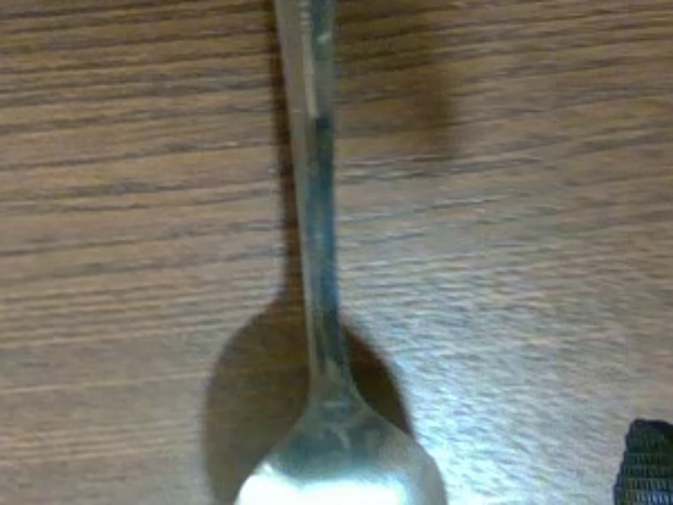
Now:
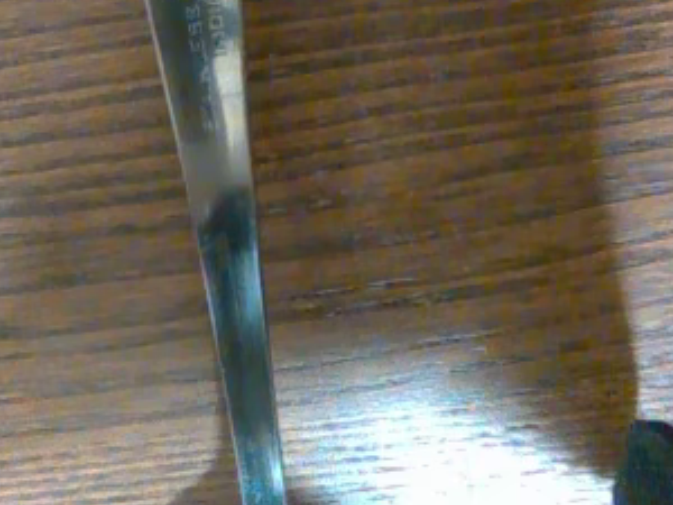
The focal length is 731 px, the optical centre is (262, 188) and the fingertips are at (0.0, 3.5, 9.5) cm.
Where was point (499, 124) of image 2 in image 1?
[503, 42]
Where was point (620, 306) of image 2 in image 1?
[581, 183]
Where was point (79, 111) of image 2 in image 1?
[199, 18]
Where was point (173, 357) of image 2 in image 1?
[255, 210]
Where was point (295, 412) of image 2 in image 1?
[343, 256]
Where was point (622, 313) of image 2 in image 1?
[583, 188]
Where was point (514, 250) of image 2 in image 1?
[510, 136]
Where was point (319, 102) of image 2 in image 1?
[376, 20]
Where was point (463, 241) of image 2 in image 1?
[472, 128]
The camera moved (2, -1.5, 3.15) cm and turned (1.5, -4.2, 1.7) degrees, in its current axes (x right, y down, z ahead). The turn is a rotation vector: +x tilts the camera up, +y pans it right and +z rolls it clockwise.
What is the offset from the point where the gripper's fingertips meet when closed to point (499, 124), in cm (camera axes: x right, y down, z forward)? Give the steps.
In image 1: (503, 42)
Lens distortion: small
Corrected for the turn = (503, 42) rotated by (-1.5, 4.2, -1.7) degrees = (558, 50)
Disparity in y = 50 − 124 = -74 px
Pixels from centre = 50 − 188 = -138 px
Depth = (focal length × move down − pixels from centre × move ahead) / disparity = (731 × (-1.5) − (-138) × 3.15) / (-74) = (-1096.5 − (-434.7)) / (-74) = -661.8 / (-74) = 8.9 cm
Right of the camera = (x − centre x) × depth / focal length = (499 − 262) × 8.9 / 731 = 2.9 cm
Down from the camera = (y − centre y) × depth / focal length = (124 − 188) × 8.9 / 731 = -0.8 cm
Offset = (right, down, depth) − fingertips = (2.9, -0.8, 8.9) − (0.0, 3.5, 9.5) = (2.9, -4.3, -0.6) cm
Between the fingers? no
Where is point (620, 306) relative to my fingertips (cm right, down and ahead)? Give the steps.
In image 1: (581, 183)
Lens distortion: small
Corrected for the turn = (581, 183) rotated by (-1.5, 4.2, -1.7) degrees = (647, 192)
Disparity in y = 192 − 306 = -114 px
Pixels from centre = 192 − 188 = 4 px
Depth = (focal length × move down − pixels from centre × move ahead) / disparity = (731 × (-1.5) − 4 × 3.15) / (-114) = (-1096.5 − 12.6) / (-114) = -1109.1 / (-114) = 9.7 cm
Right of the camera = (x − centre x) × depth / focal length = (620 − 262) × 9.7 / 731 = 4.8 cm
Down from the camera = (y − centre y) × depth / focal length = (306 − 188) × 9.7 / 731 = 1.6 cm
Offset = (right, down, depth) − fingertips = (4.8, 1.6, 9.7) − (0.0, 3.5, 9.5) = (4.8, -1.9, 0.2) cm
Between the fingers? maybe
